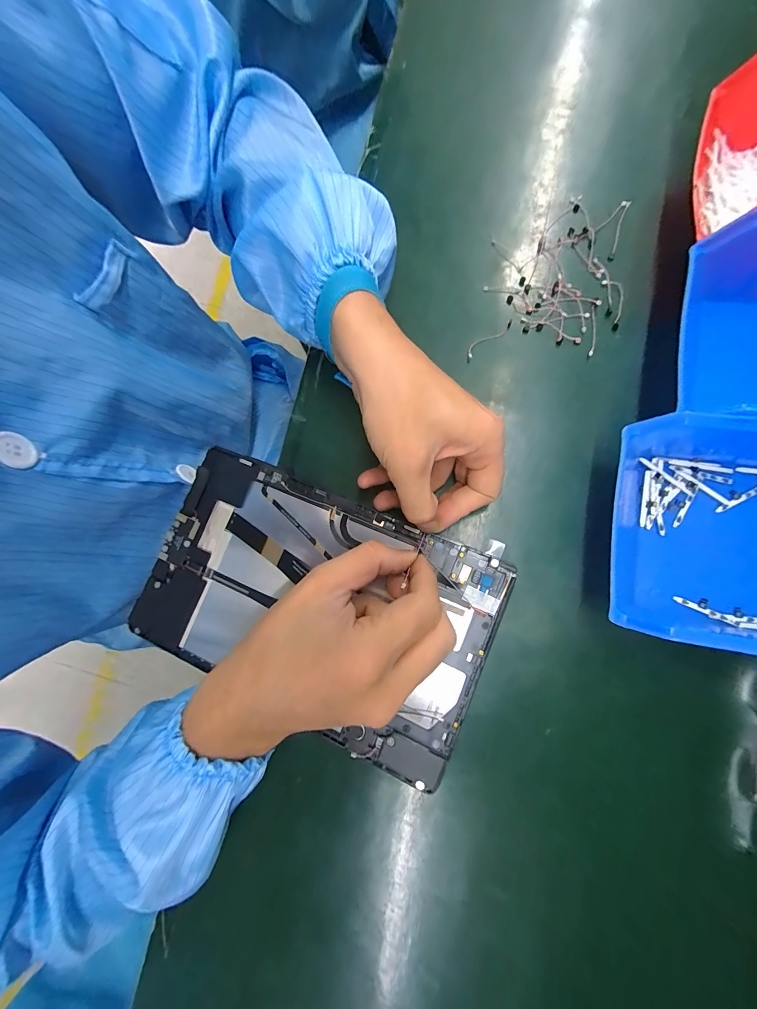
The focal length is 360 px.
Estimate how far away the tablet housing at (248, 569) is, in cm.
24.6
